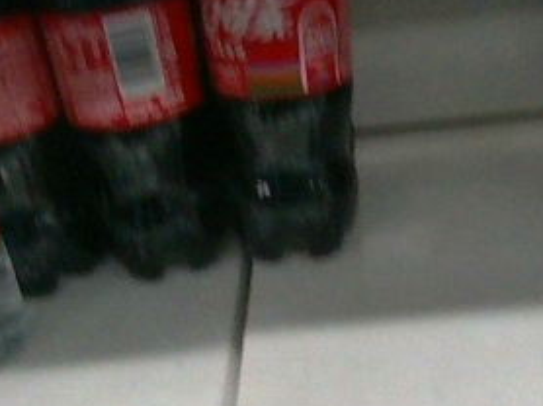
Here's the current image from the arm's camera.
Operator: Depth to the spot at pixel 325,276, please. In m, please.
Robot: 0.448 metres
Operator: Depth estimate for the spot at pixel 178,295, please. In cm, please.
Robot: 46.3 centimetres
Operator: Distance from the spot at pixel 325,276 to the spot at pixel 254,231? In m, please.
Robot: 0.048 metres
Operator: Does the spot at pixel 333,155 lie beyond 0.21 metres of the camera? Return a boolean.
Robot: true
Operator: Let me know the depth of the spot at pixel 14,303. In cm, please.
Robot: 41.3 centimetres
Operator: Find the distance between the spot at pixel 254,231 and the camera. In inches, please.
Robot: 17.8 inches
